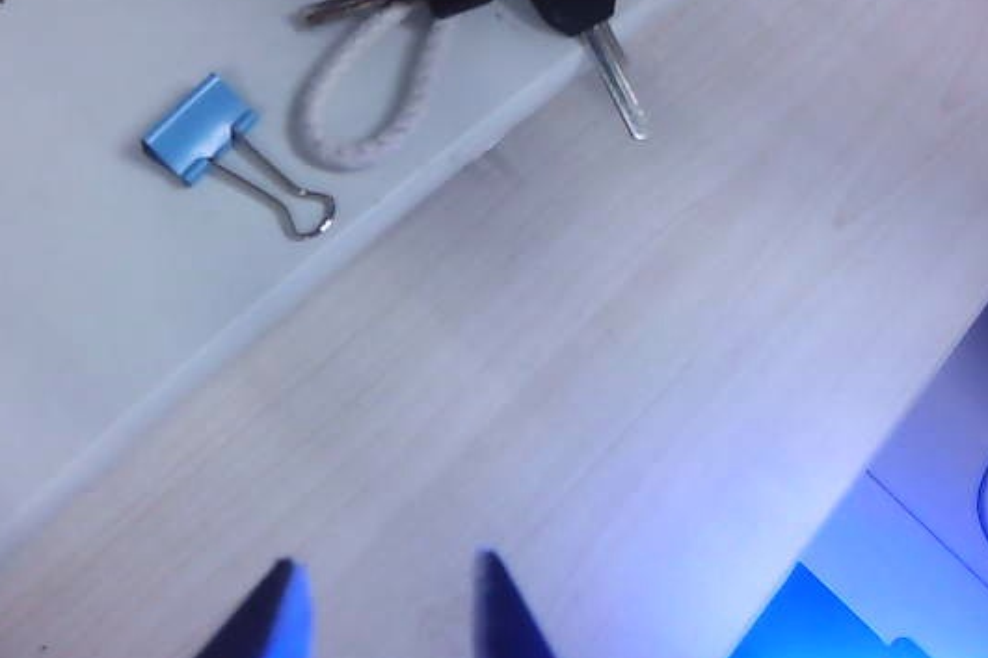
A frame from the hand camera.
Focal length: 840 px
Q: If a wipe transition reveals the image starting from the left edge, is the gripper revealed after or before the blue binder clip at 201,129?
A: After.
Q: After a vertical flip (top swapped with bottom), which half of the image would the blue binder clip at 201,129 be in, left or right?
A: Left.
